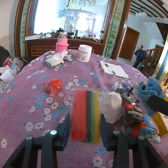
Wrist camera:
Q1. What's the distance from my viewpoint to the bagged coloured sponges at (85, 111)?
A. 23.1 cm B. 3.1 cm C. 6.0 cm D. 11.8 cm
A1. D. 11.8 cm

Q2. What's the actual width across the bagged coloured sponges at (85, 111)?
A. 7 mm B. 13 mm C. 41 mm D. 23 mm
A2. C. 41 mm

